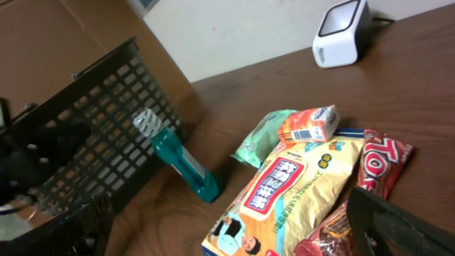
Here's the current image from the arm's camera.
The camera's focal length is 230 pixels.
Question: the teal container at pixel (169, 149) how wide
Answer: 3.2 cm.

